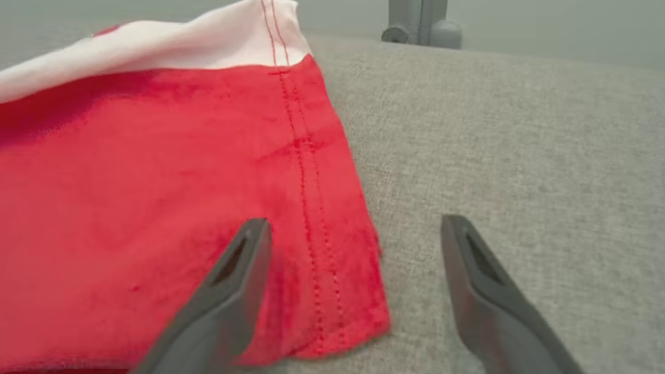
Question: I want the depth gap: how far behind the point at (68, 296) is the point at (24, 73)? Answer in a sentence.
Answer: Compared with the point at (68, 296), the point at (24, 73) is farther from the lens by 0.051 m.

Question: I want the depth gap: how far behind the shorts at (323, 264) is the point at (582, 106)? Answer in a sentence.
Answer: Compared with the shorts at (323, 264), the point at (582, 106) is farther from the lens by 0.065 m.

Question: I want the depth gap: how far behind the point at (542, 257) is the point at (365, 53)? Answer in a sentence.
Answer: Compared with the point at (542, 257), the point at (365, 53) is farther from the lens by 0.108 m.

